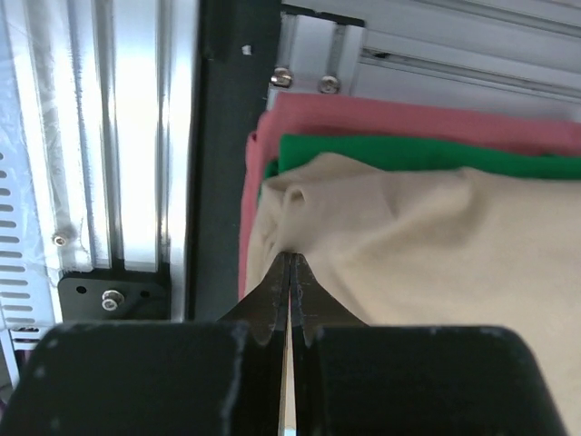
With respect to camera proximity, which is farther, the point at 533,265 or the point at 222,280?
the point at 222,280

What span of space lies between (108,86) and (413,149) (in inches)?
6.62

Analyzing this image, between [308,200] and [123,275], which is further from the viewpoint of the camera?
[123,275]

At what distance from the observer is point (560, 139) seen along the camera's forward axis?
0.195 meters

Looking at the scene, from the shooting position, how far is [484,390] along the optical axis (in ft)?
0.100

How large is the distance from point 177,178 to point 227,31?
89mm

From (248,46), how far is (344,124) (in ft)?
0.234

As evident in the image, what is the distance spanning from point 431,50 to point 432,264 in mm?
127

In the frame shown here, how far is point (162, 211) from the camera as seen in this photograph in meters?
0.228

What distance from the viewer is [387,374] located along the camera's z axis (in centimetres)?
3.1

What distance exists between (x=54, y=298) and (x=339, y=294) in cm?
20.2

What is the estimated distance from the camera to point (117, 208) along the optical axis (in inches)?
8.85

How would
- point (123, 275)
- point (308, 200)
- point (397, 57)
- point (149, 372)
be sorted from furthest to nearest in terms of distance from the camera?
point (123, 275) → point (397, 57) → point (308, 200) → point (149, 372)

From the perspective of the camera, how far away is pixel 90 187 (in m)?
0.218

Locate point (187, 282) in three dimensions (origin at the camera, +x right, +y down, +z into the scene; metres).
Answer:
(-0.073, 0.046, 0.254)

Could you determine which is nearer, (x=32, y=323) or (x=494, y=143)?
(x=494, y=143)

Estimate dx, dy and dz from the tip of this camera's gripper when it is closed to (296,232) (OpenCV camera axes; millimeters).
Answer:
(5, -11, 17)

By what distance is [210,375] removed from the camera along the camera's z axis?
3.2 cm

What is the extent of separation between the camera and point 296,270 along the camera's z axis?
0.400 feet

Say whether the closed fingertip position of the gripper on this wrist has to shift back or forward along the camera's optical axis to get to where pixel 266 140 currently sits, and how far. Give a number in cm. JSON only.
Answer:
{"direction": "forward", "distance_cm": 3.9}

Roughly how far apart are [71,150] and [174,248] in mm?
85

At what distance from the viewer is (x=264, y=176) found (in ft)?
0.624

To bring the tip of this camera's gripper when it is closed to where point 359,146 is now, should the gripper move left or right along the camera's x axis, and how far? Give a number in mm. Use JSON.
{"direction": "right", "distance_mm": 36}

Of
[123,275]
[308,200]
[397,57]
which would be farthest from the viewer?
[123,275]

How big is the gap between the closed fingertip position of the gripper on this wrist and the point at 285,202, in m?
0.031

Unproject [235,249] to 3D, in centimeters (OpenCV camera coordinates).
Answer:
(-3.8, 2.2, 25.1)

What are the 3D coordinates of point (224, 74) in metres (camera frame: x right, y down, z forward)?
(-0.037, -0.082, 0.202)
